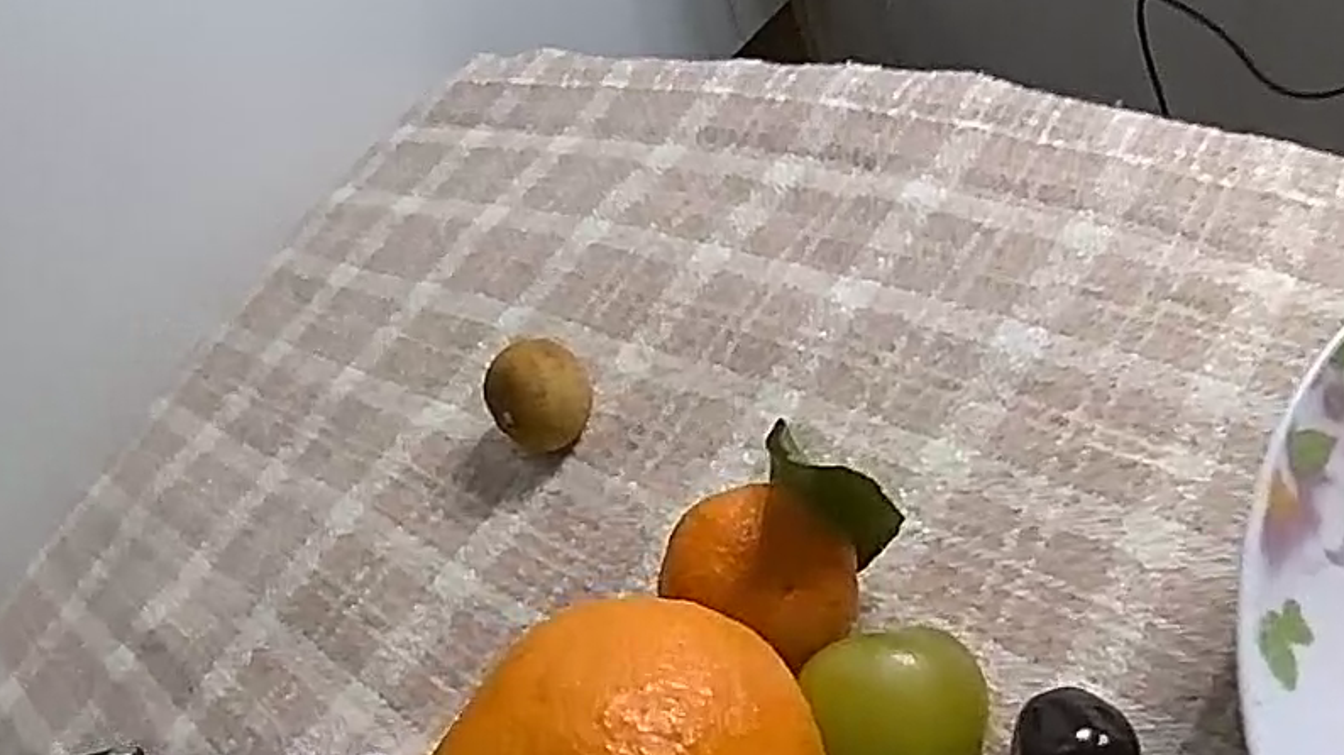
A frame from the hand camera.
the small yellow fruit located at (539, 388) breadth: 1.1 inches
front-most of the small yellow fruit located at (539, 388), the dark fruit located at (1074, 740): The dark fruit
